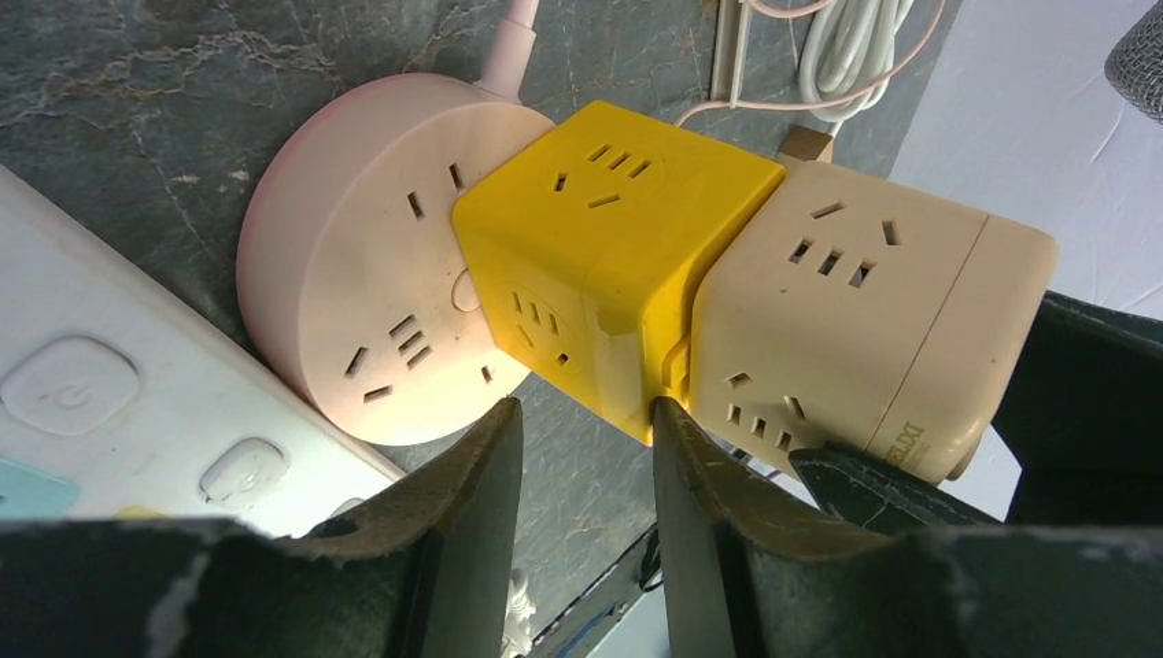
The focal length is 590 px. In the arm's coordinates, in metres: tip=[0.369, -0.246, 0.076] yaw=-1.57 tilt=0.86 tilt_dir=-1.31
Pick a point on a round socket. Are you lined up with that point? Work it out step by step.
Round socket: pixel (369, 332)
Going straight down, the gripper lands at: (471, 333)
Gap right in the image ≈ -0.029 m
Gap up in the image ≈ 0.019 m
Image right, in the arm's axes = (cos(yaw), sin(yaw)) = (cos(-1.57), sin(-1.57)) = (0.001, -1.000)
Image up, in the arm's axes = (-sin(yaw), cos(yaw)) = (1.000, 0.001)
Move = gap right * image right + gap up * image up = -0.029 * (0.001, -1.000) + 0.019 * (1.000, 0.001) = (0.019, 0.029) m
Goal = tip + move = (0.369, -0.246) + (0.019, 0.029) = (0.388, -0.217) m
Length of the move = sqrt(0.019^2 + 0.029^2) = 0.035 m
Lined up (within 0.02 m)? 0.035 >= 0.02, so no
